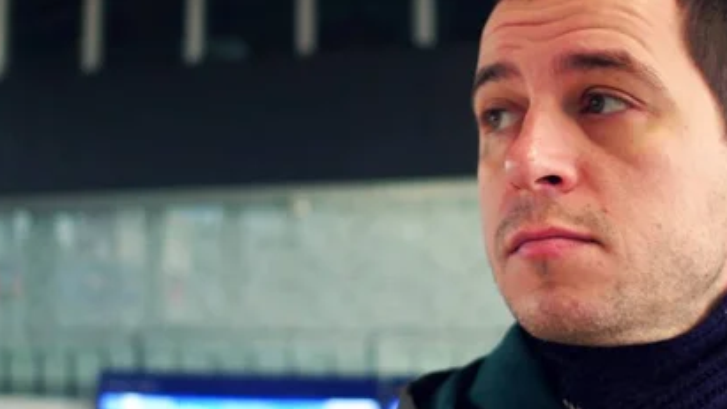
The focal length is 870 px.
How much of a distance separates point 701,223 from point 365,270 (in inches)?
270

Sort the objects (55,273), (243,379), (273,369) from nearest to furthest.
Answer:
(243,379) → (273,369) → (55,273)

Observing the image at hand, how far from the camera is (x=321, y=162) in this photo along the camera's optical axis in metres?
7.06

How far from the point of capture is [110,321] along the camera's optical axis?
27.9 ft

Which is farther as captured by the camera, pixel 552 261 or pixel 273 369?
pixel 273 369

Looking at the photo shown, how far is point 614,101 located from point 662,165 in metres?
0.09

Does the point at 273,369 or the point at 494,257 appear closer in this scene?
the point at 494,257

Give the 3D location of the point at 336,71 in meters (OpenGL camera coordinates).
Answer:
(-0.21, 1.07, -7.04)

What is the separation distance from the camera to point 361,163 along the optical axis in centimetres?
696

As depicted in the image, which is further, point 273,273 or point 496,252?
point 273,273

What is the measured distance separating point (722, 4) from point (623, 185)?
0.98ft

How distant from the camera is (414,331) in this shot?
24.0 feet

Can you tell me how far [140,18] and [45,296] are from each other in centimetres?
293

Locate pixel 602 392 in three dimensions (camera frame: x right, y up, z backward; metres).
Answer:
(0.28, -0.22, -1.01)

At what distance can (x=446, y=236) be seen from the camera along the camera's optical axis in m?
7.63

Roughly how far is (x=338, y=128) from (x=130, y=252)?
2796 mm

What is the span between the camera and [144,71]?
7548 millimetres

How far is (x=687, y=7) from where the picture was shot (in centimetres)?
108

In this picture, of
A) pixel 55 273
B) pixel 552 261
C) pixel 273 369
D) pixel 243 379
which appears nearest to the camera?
pixel 552 261

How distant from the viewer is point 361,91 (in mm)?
6948

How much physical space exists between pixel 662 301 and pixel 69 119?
741cm

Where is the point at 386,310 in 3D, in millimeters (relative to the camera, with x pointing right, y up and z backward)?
(209, -959, -7801)

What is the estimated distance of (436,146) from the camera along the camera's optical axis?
6.74m
